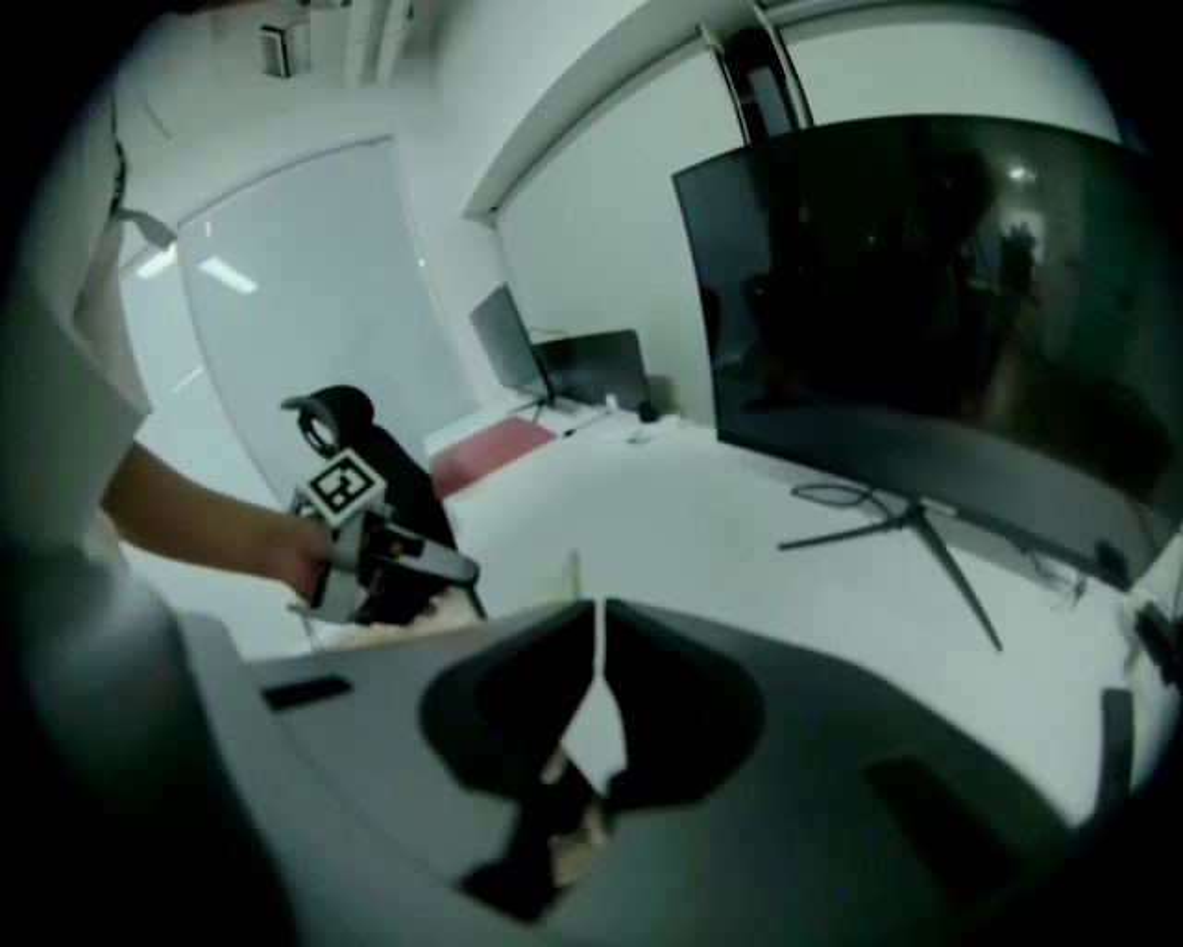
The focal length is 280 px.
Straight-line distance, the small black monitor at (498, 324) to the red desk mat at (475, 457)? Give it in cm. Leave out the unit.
44.3
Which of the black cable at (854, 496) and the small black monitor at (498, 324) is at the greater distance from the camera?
small black monitor
